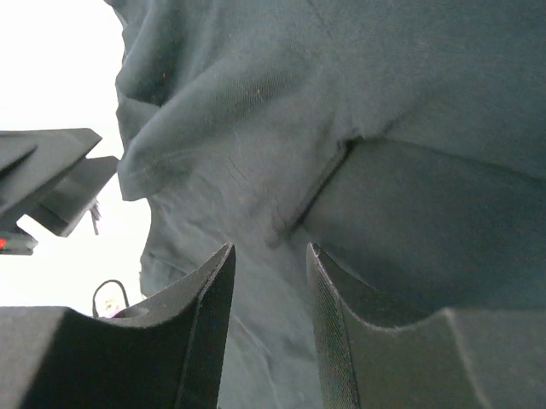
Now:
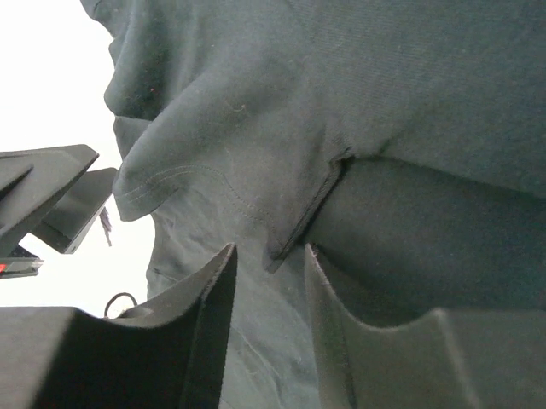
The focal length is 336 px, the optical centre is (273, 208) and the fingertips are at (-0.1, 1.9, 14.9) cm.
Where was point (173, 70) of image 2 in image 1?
[187, 57]
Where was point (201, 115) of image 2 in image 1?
[217, 98]
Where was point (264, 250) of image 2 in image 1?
[266, 230]
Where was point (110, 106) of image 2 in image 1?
[121, 87]
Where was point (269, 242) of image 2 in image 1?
[271, 221]
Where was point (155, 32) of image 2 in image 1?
[173, 20]
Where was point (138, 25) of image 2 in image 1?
[158, 12]
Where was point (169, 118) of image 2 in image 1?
[184, 100]
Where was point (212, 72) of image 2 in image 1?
[230, 59]
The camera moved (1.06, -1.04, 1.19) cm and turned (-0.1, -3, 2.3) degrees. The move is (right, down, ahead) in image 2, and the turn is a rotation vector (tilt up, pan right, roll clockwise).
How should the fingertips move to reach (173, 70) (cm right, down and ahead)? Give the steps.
Same point in image 1: (187, 57)
Lens distortion: small
With the camera's turn undone = (187, 57) rotated by (0.1, 3, -2.3) degrees = (200, 61)
Disparity in x = 200 - 173 = 27 px
Pixels from centre = 200 - 273 = -73 px
Depth = (focal length * move right - pixels from centre * move ahead) / disparity = (336 * 1.06 - (-73) * 1.19) / 27 = (356.16 - (-86.87)) / 27 = 443.03 / 27 = 16.4 cm
Right of the camera = (x - centre x) * depth / focal length = (173 - 273) * 16.4 / 336 = -4.9 cm
Down from the camera = (y - centre y) * depth / focal length = (70 - 208) * 16.4 / 336 = -6.7 cm
Offset = (right, down, depth) - fingertips = (-4.9, -6.7, 16.4) - (-0.1, 1.9, 14.9) = (-4.8, -8.6, 1.5) cm
If I closed now, would that point be between the fingertips? no
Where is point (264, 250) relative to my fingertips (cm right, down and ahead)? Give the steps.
Same point in image 1: (266, 230)
Lens distortion: small
With the camera's turn undone = (266, 230) rotated by (0.1, 3, -2.3) degrees = (284, 229)
Disparity in y = 229 - 250 = -21 px
Pixels from centre = 229 - 208 = 21 px
Depth = (focal length * move down - pixels from centre * move ahead) / disparity = (336 * (-1.04) - 21 * 1.19) / (-21) = (-349.44 - 24.99) / (-21) = -374.43 / (-21) = 17.8 cm
Right of the camera = (x - centre x) * depth / focal length = (264 - 273) * 17.8 / 336 = -0.5 cm
Down from the camera = (y - centre y) * depth / focal length = (250 - 208) * 17.8 / 336 = 2.2 cm
Offset = (right, down, depth) - fingertips = (-0.5, 2.2, 17.8) - (-0.1, 1.9, 14.9) = (-0.4, 0.3, 2.9) cm
If I closed now, would that point be between the fingertips? no
